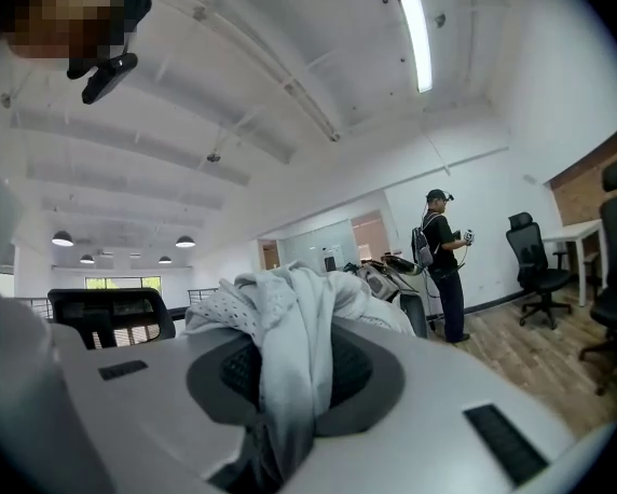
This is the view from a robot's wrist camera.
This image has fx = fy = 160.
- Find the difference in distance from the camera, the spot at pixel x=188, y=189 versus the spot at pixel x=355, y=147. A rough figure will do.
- 1.0 m more distance.
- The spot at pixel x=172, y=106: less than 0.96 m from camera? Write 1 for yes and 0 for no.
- 0
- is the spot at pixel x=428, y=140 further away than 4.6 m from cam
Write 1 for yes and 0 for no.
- 0
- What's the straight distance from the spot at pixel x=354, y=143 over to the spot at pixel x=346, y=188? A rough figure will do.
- Roughly 0.8 m.
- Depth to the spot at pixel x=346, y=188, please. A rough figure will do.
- 2.7 m, roughly.
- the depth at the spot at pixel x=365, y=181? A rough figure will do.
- Close to 2.5 m.
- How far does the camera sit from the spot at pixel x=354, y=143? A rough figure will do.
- The spot at pixel x=354, y=143 sits about 2.5 m away.
